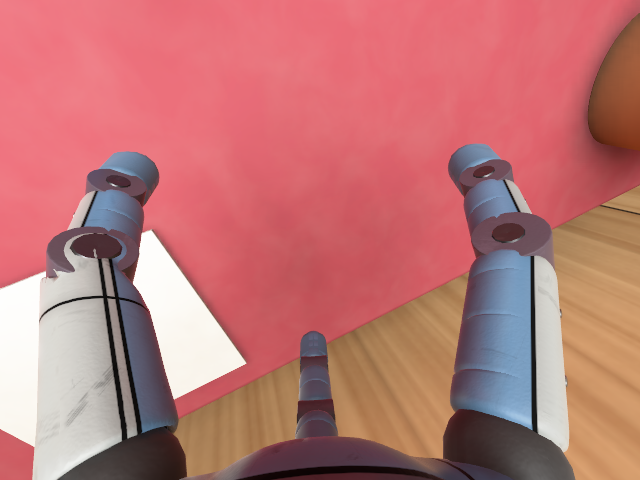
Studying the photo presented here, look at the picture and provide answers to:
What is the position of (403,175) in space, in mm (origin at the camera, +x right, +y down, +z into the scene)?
(95, -74, 293)

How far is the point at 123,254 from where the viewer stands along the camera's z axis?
0.07 meters

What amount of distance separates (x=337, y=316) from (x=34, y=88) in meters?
0.35

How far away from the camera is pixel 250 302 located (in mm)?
297

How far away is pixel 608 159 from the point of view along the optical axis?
397mm

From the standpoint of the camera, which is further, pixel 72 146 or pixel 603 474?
pixel 603 474

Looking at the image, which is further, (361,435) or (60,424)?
(361,435)

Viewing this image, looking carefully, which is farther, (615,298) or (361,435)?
(615,298)

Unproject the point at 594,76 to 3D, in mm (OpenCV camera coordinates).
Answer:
(345, -206, 323)

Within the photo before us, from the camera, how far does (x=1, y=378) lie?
239 millimetres

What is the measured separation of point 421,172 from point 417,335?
0.30 metres

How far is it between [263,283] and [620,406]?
0.44 metres

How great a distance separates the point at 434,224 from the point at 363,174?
130mm

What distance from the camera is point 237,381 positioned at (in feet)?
1.11

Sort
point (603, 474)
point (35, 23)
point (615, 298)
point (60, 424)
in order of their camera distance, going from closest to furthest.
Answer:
1. point (60, 424)
2. point (35, 23)
3. point (603, 474)
4. point (615, 298)

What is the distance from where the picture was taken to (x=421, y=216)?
32.5 cm

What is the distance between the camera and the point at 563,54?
0.30 meters

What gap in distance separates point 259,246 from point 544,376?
0.25 m

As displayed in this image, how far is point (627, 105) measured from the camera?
302mm

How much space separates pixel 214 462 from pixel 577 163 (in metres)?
0.69

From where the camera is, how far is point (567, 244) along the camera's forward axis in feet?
1.74

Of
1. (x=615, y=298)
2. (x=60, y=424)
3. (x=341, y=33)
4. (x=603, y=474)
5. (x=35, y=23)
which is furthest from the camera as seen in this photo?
(x=615, y=298)

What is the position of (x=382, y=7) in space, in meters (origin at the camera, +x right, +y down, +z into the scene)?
(0.054, -0.199, 0.220)
